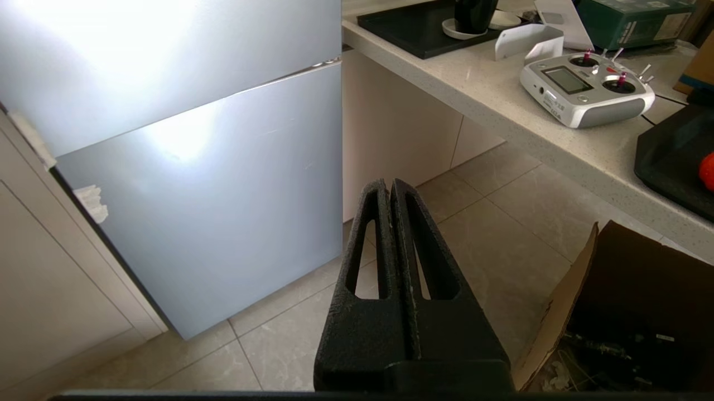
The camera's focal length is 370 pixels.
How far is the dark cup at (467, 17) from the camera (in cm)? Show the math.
Physical size ≈ 7.9 cm
Opposite edges: (454, 17), (492, 17)
Size in the image = 492 − 454 = 38 px
Distance = focal length × physical size / size in the image = 370 × 7.9 / 38 = 76.9 cm
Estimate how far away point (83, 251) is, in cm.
85.6
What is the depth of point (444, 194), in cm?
166.0
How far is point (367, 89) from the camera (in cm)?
108.0
